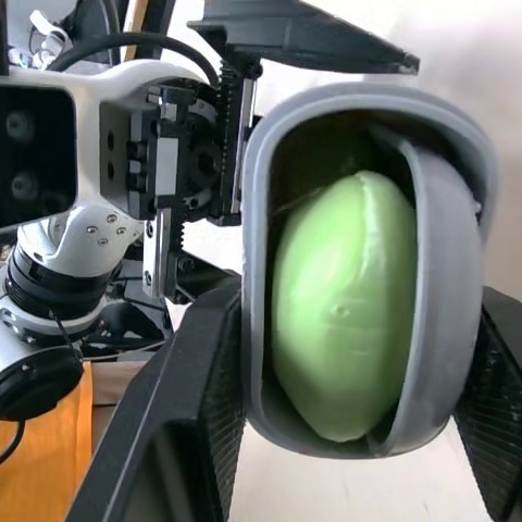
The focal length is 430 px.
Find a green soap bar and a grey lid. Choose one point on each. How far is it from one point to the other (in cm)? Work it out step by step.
Green soap bar: pixel (343, 317), depth ≈ 6.1 cm
Grey lid: pixel (440, 305), depth ≈ 5.9 cm
Gap in the image plane ≈ 1.4 cm
Depth gap = 6.1 - 5.9 = 0.2 cm
Total distance = √(gap in the image plane² + depth gap²) = √(1.4² + 0.2²) = 1.4 cm
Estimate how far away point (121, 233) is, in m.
0.266
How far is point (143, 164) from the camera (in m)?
0.148
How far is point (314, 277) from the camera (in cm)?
6.2
